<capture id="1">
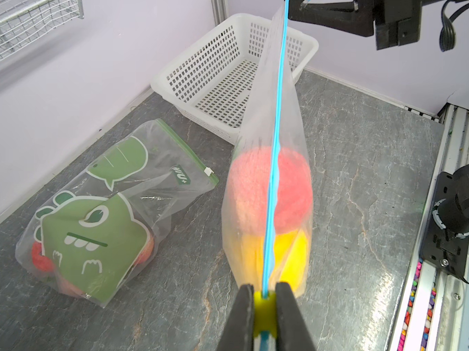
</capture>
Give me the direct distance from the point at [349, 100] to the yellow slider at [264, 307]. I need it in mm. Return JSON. {"estimate_mm": 626}
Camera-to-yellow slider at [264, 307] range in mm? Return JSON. {"estimate_mm": 83}
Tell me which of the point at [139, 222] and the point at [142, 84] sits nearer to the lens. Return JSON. {"estimate": "point at [139, 222]"}
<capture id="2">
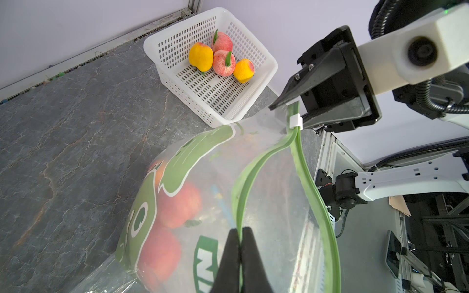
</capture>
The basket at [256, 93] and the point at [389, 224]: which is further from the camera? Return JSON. {"estimate": "point at [389, 224]"}
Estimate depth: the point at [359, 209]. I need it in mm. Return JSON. {"estimate_mm": 662}
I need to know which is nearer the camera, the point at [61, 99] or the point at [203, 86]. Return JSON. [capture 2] {"estimate": "point at [61, 99]"}
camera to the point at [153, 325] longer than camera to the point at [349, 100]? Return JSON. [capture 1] {"estimate": false}
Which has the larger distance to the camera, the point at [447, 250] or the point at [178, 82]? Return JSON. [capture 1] {"estimate": "point at [178, 82]"}
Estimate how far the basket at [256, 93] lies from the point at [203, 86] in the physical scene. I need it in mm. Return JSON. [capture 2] {"estimate_mm": 171}
